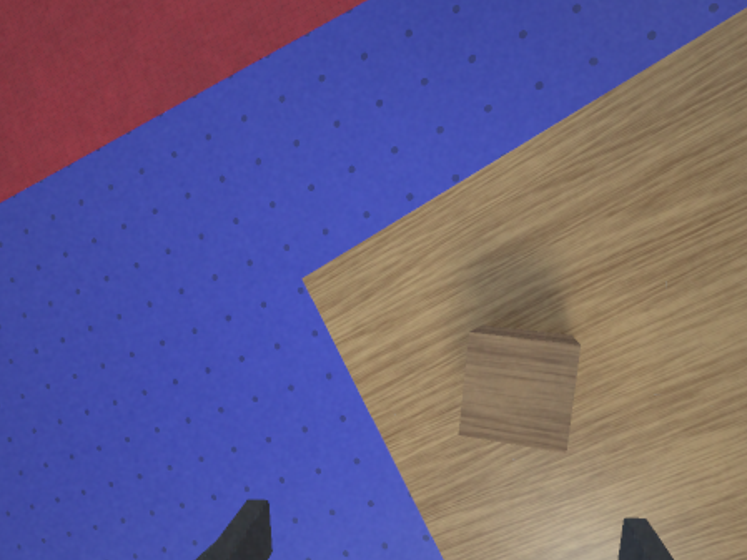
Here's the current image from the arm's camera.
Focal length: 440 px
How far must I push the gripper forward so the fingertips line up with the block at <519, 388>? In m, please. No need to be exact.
0.12 meters
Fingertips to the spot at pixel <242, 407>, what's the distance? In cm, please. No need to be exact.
26 centimeters
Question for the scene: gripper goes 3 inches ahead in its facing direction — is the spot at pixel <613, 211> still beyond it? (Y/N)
Y
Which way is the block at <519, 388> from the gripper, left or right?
Right
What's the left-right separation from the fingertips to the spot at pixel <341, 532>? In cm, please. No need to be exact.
Left by 8 centimeters
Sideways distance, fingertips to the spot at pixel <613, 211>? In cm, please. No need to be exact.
Right by 10 centimeters
